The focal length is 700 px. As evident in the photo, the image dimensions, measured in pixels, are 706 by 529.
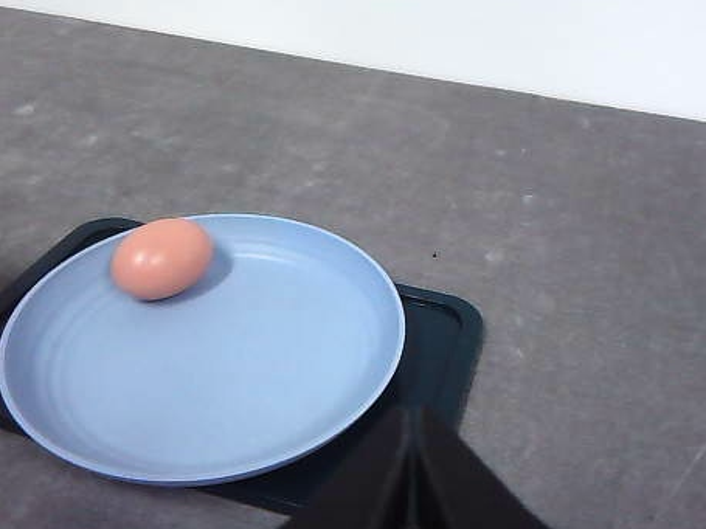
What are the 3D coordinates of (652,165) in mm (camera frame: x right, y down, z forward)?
(255, -85, 581)

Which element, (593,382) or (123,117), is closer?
(593,382)

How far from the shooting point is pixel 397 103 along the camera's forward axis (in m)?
0.657

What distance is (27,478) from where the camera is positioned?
333 mm

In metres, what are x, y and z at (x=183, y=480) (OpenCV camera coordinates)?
(-0.069, 0.089, 0.299)

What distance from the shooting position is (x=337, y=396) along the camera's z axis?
0.358 metres

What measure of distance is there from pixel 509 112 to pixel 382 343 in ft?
1.175

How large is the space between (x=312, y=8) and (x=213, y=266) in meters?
0.374

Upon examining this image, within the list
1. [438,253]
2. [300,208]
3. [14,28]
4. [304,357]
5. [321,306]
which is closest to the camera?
[304,357]

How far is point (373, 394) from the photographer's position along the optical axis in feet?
1.089

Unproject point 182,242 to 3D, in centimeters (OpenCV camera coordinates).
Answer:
(-9.5, -1.2, 40.3)

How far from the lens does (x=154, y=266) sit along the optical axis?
393mm

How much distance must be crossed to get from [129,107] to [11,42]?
0.646ft

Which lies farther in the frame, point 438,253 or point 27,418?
point 438,253

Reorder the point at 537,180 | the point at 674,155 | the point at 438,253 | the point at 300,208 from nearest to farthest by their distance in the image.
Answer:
the point at 438,253 < the point at 300,208 < the point at 537,180 < the point at 674,155

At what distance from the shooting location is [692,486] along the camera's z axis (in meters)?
0.333

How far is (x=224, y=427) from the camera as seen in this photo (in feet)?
1.140

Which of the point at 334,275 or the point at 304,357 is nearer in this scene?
the point at 304,357

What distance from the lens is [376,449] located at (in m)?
0.105

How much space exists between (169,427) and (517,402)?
0.178 m

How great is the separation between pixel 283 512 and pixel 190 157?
1.077 ft

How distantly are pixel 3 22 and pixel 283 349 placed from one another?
586 mm

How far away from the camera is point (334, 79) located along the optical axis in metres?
0.693
